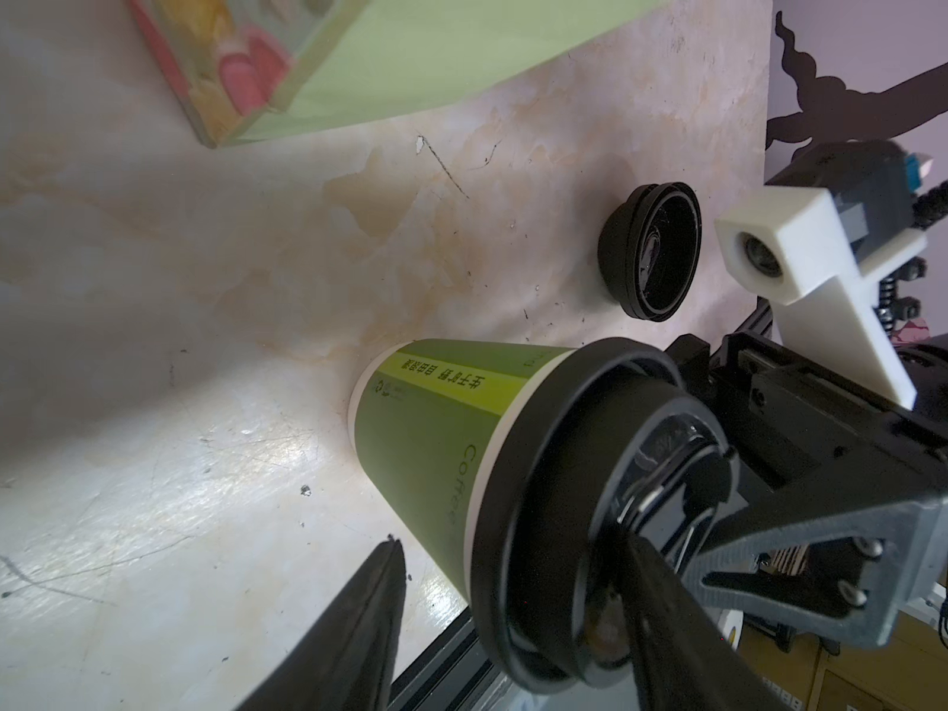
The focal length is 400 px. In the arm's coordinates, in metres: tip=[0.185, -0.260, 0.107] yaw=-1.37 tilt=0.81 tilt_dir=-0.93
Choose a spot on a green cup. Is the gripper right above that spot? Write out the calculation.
Green cup: pixel (440, 396)
Where the gripper would land: (505, 568)
Error right in the image ~ 0.010 m (measured parallel to the ground, though from here the point appears left of the landing spot)
Error up in the image ~ 0.030 m
Image right, in the arm's axes = (cos(yaw), sin(yaw)) = (cos(-1.37), sin(-1.37)) = (0.199, -0.980)
Image up, in the arm's axes = (-sin(yaw), cos(yaw)) = (0.980, 0.199)
Move = error right * image right + error up * image up = 0.010 * (0.199, -0.980) + 0.030 * (0.980, 0.199) = (0.031, -0.004) m
Goal = tip + move = (0.185, -0.260) + (0.031, -0.004) = (0.216, -0.264) m
Distance to move = sqrt(0.031**2 + (-0.004)**2) = 0.031 m
Lined up (within 0.02 m)? 0.031 >= 0.02, so no
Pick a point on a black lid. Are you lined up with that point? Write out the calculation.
Black lid: pixel (634, 270)
Where the gripper would land: (505, 568)
Error right in the image ~ 0.180 m
Error up in the image ~ 0.067 m
Image right, in the arm's axes = (cos(yaw), sin(yaw)) = (cos(-1.37), sin(-1.37)) = (0.199, -0.980)
Image up, in the arm's axes = (-sin(yaw), cos(yaw)) = (0.980, 0.199)
Move = error right * image right + error up * image up = 0.180 * (0.199, -0.980) + 0.067 * (0.980, 0.199) = (0.101, -0.163) m
Goal = tip + move = (0.185, -0.260) + (0.101, -0.163) = (0.286, -0.423) m
Distance to move = sqrt(0.101**2 + (-0.163)**2) = 0.192 m
Lined up (within 0.02 m)? 0.192 >= 0.02, so no
